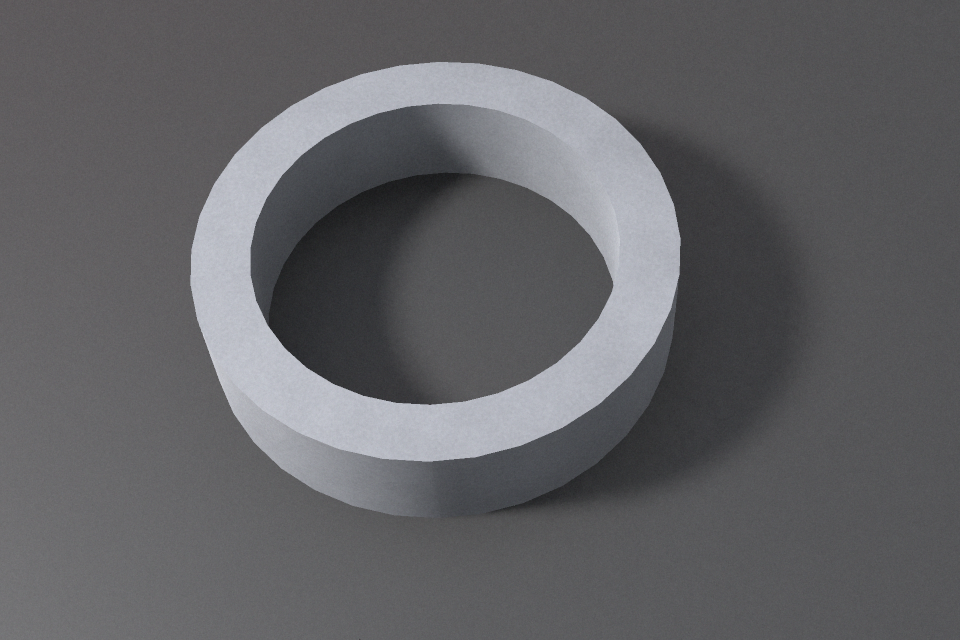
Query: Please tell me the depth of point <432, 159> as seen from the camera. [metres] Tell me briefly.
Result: Point <432, 159> appears at a camera distance of 0.353 m.
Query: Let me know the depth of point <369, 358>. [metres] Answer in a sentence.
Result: The distance between the camera and point <369, 358> comes out to 0.330 m.
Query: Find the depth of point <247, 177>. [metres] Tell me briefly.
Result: Looking through the camera, point <247, 177> is about 0.328 m away.
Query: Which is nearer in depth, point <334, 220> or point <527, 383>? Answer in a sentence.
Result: Of the two, point <334, 220> and point <527, 383>, the one nearest the camera is point <527, 383>.
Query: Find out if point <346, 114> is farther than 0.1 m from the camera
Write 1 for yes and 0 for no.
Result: 1
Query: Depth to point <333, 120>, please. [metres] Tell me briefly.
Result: Along the camera's viewing axis, point <333, 120> is 0.336 m out.
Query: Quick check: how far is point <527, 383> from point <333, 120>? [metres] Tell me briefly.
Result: Going straight from point <527, 383> to point <333, 120> covers 0.079 m.
